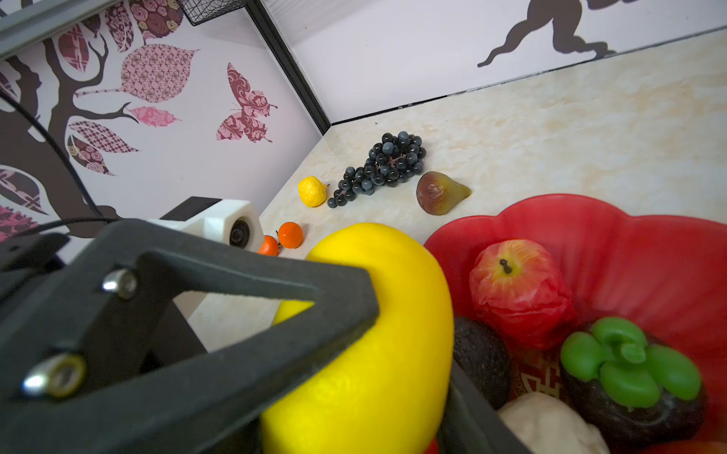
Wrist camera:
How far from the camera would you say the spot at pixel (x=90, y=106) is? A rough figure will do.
0.43 meters.
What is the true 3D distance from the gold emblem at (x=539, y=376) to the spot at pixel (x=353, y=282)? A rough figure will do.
0.20 meters.
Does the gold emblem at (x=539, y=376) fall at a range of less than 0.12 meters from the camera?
No.
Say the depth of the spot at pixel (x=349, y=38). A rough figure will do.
0.58 meters.
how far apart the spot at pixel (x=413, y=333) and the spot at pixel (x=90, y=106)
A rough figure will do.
0.63 meters.
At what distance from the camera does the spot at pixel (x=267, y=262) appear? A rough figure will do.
0.08 meters.
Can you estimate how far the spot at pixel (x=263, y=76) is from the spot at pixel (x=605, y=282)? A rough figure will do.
0.74 meters.
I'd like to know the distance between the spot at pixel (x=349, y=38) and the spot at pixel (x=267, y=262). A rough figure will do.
0.64 meters.
